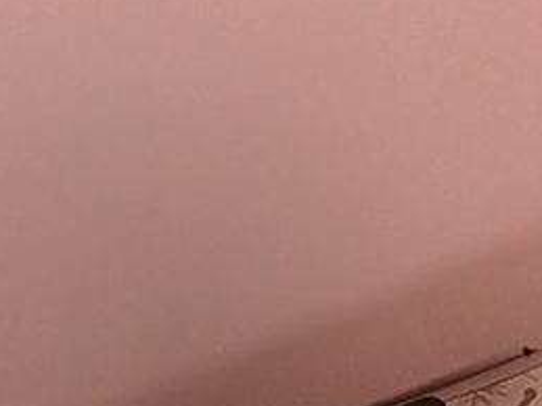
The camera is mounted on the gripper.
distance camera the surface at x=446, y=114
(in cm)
52 cm.

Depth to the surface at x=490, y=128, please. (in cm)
52 cm.

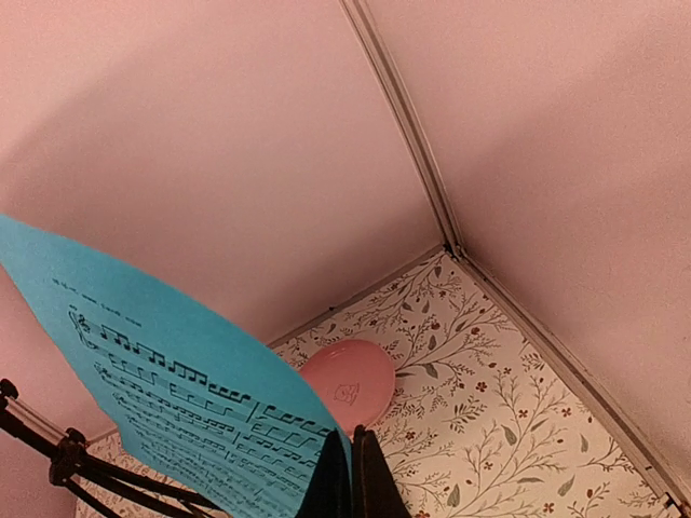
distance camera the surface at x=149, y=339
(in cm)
8 cm.

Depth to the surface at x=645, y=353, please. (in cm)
30 cm.

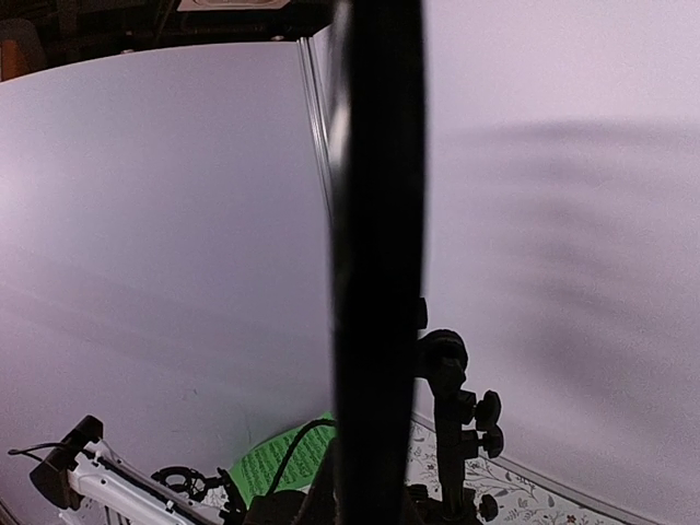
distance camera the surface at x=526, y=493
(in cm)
56 cm.

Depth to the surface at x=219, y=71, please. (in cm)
68 cm.

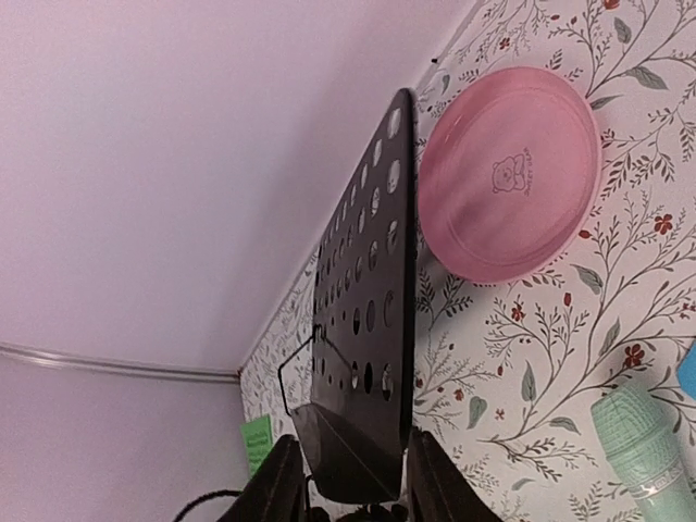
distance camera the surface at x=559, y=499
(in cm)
21 cm.

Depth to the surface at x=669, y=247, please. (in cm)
18 cm.

